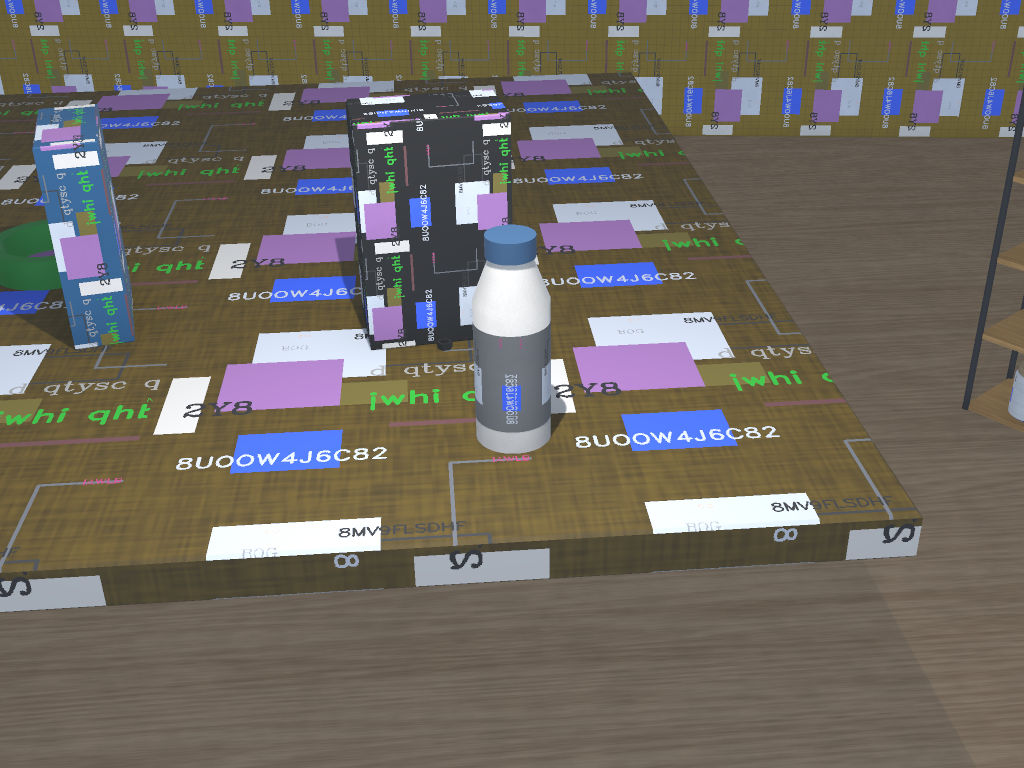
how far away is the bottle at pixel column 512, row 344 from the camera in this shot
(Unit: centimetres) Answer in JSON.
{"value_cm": 69.1}
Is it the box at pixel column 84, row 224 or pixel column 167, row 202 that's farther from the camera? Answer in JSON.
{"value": "pixel column 167, row 202"}
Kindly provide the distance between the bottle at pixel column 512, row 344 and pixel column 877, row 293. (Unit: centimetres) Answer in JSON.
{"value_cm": 246.0}
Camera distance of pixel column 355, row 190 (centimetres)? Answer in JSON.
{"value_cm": 82.1}
